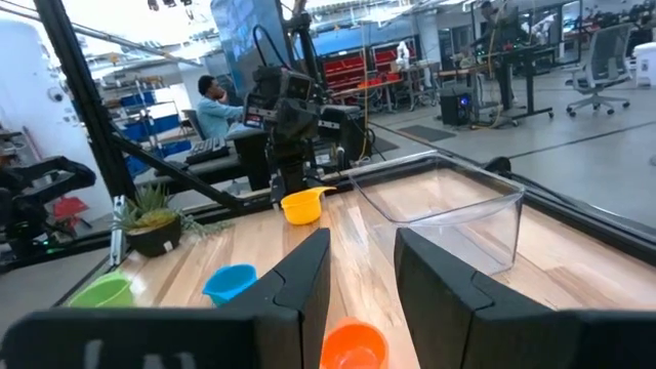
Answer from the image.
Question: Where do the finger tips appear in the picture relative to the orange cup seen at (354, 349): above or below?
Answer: above

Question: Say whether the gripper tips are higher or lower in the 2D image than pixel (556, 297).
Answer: higher

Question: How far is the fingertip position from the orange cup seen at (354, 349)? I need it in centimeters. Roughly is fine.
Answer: 23

